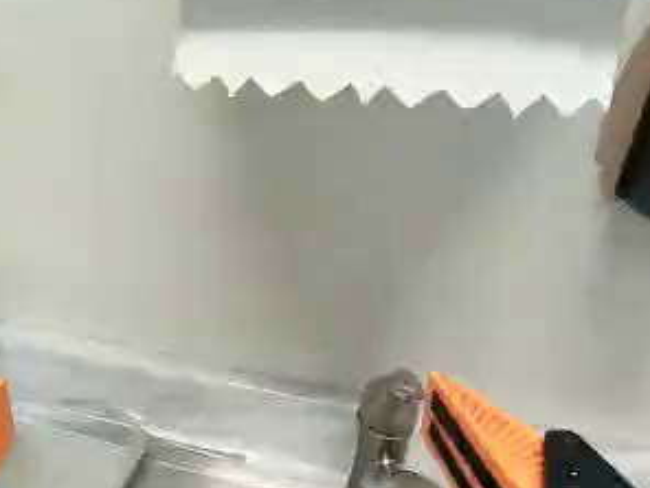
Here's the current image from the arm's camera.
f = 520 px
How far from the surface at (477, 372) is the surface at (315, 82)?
385 millimetres.
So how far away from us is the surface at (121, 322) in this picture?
571 millimetres.
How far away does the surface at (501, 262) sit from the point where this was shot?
495 millimetres.
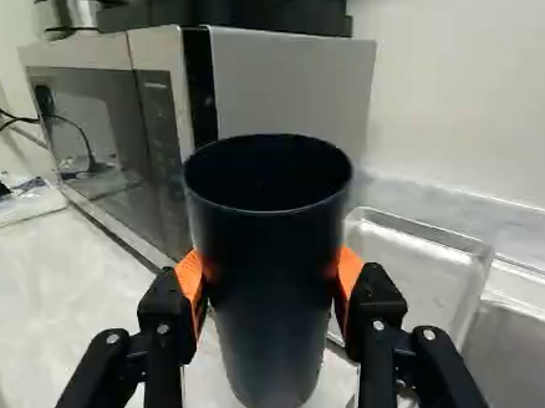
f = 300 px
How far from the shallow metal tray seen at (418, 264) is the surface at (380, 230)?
105 millimetres.
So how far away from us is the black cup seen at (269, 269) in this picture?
113 millimetres.
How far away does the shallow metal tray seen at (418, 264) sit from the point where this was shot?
474 millimetres.
